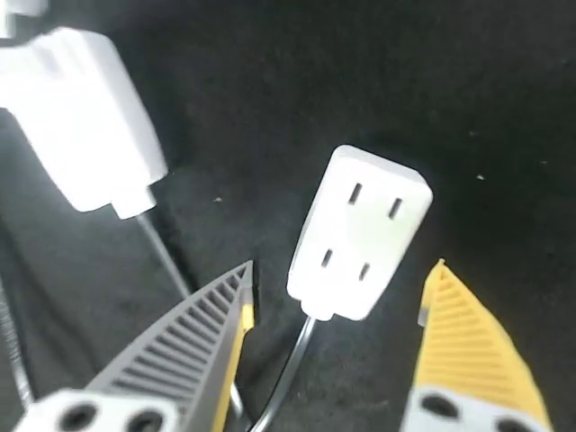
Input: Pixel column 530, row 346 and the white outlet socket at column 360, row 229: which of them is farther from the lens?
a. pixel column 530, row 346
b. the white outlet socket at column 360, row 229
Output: a. pixel column 530, row 346
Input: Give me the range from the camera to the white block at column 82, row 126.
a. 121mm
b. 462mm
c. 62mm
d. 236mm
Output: a. 121mm
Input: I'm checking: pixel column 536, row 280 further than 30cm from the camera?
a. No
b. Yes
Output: a. No
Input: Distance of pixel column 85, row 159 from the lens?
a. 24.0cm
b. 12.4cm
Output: b. 12.4cm
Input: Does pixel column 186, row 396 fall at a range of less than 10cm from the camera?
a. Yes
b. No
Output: a. Yes
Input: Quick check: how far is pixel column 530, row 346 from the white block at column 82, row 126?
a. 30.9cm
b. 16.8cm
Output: b. 16.8cm
